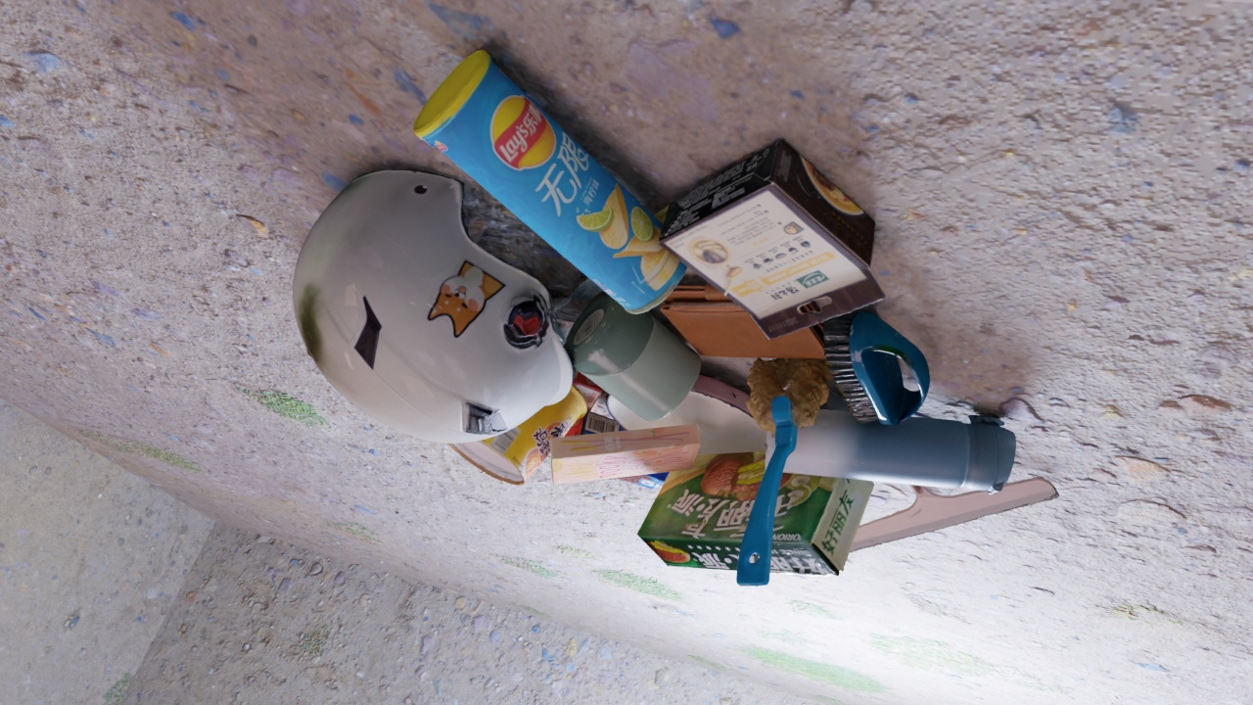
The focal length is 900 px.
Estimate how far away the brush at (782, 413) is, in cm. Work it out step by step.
Opposite edges: (778, 358), (765, 584)
True span parallel to the image plane ≈ 18.8 cm
Apparent span = sqrt((778 - 765)^2 + (584 - 358)^2) = 226 px
Distance = focal length * true span / apparent span = 900 * 18.8 / 226 = 74.9 cm
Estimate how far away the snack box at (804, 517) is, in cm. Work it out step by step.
Opposite edges: (650, 507), (861, 520)
True span parallel to the image plane ≈ 22.1 cm
Apparent span = sqrt((861 - 650)^2 + (520 - 507)^2) = 211 px
Distance = focal length * true span / apparent span = 900 * 22.1 / 211 = 94.3 cm
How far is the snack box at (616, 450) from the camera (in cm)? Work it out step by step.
Opposite edges: (550, 460), (700, 445)
True span parallel to the image plane ≈ 16.1 cm
Apparent span = sqrt((700 - 550)^2 + (460 - 445)^2) = 151 px
Distance = focal length * true span / apparent span = 900 * 16.1 / 151 = 96.0 cm
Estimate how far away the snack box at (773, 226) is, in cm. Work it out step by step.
Opposite edges: (710, 175), (861, 309)
True span parallel to the image plane ≈ 14.3 cm
Apparent span = sqrt((861 - 710)^2 + (309 - 175)^2) = 202 px
Distance = focal length * true span / apparent span = 900 * 14.3 / 202 = 63.7 cm
